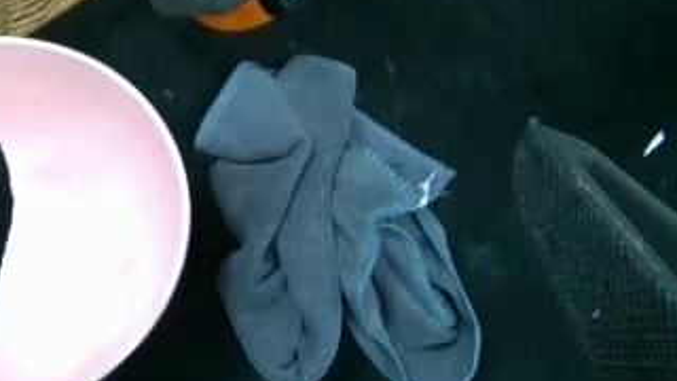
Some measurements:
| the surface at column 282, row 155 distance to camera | 28.8 cm |
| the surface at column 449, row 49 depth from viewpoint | 39.2 cm |
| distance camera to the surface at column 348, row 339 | 30.5 cm |
